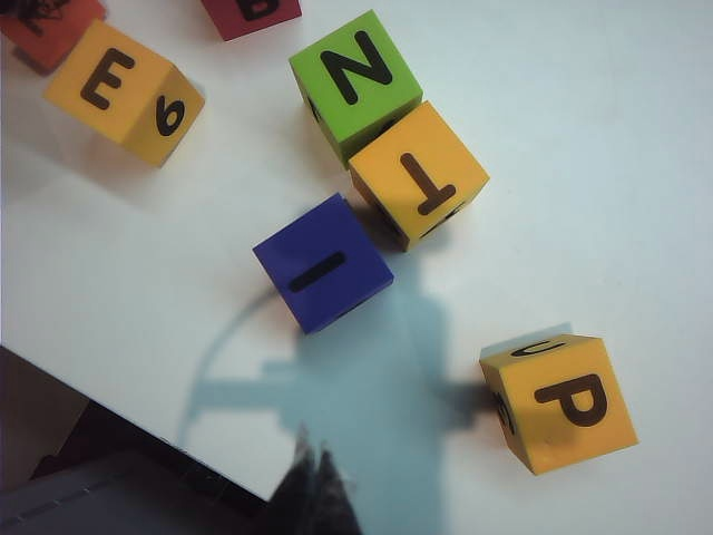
[request] For alignment with the orange block @ (x=46, y=33), how much vertical motion in the tool frame does the gripper need, in centimetres? A rough figure will do. Reply in plain English.
[reply] Aligning the fingers with the orange block @ (x=46, y=33), as seen in the wrist camera, takes a vertical move of 4 centimeters up.
[request] Along the tool's pointing axis, how far past the tip is the orange block @ (x=46, y=33), in centimetres? A rough figure will do. Reply in plain English.
[reply] The axial distance from the jaws to the orange block @ (x=46, y=33) is 26 centimeters.
[request] From where this photo was taken, how far away is the yellow-orange block @ (x=115, y=84), in centimetres? A rough figure will do. Reply in plain English.
[reply] The camera's distance to the yellow-orange block @ (x=115, y=84) comes out to 26 centimeters.
[request] Please say if the yellow-orange block @ (x=115, y=84) is on the left or right of the tool. Reply in plain English.
[reply] The side of the gripper that the yellow-orange block @ (x=115, y=84) is on is the left.
